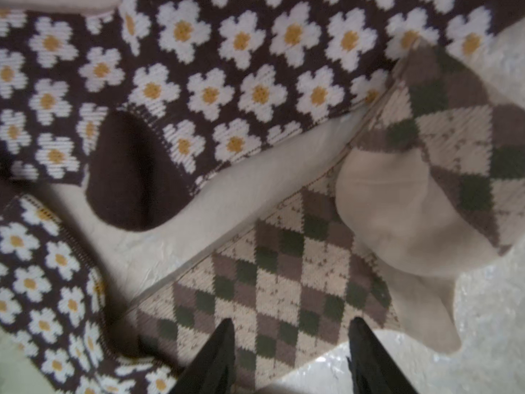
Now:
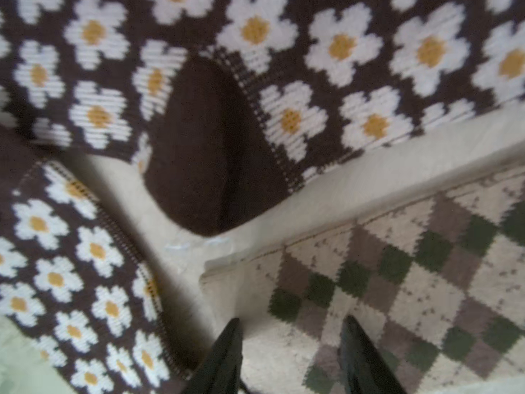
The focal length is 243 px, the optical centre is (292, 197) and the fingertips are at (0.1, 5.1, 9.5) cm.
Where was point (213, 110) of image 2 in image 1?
[129, 145]
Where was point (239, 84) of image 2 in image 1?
[149, 125]
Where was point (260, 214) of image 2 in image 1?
[177, 213]
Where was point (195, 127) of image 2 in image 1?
[115, 157]
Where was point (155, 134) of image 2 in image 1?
[91, 164]
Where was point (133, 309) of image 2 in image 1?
[86, 304]
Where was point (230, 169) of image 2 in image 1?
[145, 183]
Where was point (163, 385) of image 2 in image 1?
[100, 365]
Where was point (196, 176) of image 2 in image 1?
[117, 190]
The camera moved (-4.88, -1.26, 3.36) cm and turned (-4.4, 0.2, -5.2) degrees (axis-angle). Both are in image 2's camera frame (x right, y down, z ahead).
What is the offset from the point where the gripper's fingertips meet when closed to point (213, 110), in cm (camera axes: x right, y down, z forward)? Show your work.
Same point in image 1: (129, 145)
Lens distortion: small
Without the rotation = (129, 145) rotated by (4.4, -0.2, 5.2) degrees = (131, 110)
Shift in x = 131 − 213 = -82 px
Pixels from centre = 131 − 292 = -161 px
Depth = (focal length × move right − pixels from centre × move ahead) / shift = (243 × (-4.88) − (-161) × 3.36) / (-82) = (-1185.84 − (-540.96)) / (-82) = -644.88 / (-82) = 7.9 cm
Right of the camera ≈ -2.6 cm
Down from the camera ≈ -2.6 cm
Offset = (right, down, depth) − fingertips = (-2.6, -2.6, 7.9) − (0.1, 5.1, 9.5) = (-2.7, -7.7, -1.6) cm
Between the fingers? no
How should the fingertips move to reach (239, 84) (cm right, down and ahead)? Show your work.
Same point in image 1: (149, 125)
Lens distortion: small
Without the rotation = (149, 125) rotated by (4.4, -0.2, 5.2) degrees = (152, 91)
Shift in x = 152 − 239 = -87 px
Pixels from centre = 152 − 292 = -140 px
Depth = (focal length × move right − pixels from centre × move ahead) / shift = (243 × (-4.88) − (-140) × 3.36) / (-87) = (-1185.84 − (-470.4)) / (-87) = -715.44 / (-87) = 8.2 cm
Right of the camera ≈ -1.8 cm
Down from the camera ≈ -3.6 cm
Offset = (right, down, depth) − fingertips = (-1.8, -3.6, 8.2) − (0.1, 5.1, 9.5) = (-1.9, -8.7, -1.3) cm
Between the fingers? no
